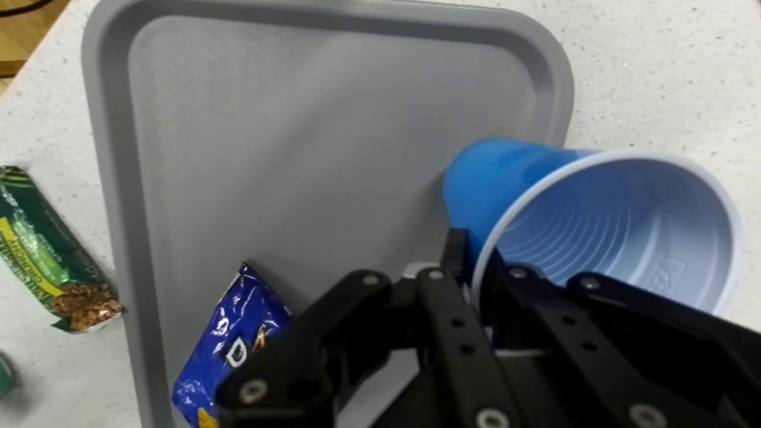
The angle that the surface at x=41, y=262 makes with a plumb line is 81 degrees.
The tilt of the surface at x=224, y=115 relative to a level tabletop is 0 degrees.
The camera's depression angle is 67 degrees.
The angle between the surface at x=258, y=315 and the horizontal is 37 degrees.
